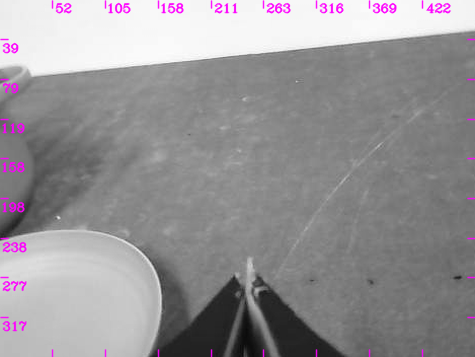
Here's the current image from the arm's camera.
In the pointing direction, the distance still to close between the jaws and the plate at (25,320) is 13.3 centimeters.
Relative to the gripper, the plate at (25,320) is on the left.
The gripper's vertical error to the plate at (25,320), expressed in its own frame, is 10.9 centimeters down.
